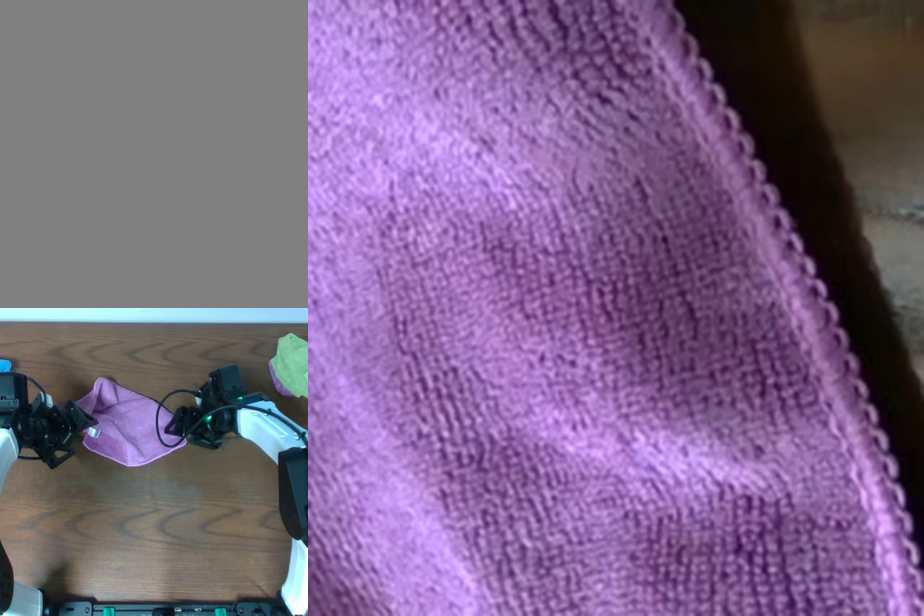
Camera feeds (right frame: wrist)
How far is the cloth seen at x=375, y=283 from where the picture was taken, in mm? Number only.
139
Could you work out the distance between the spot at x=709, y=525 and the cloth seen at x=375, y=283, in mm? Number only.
61
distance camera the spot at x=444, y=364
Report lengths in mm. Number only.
135
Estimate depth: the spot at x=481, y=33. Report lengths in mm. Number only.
98
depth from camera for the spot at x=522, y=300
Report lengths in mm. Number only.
119
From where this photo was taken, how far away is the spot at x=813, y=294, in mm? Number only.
93
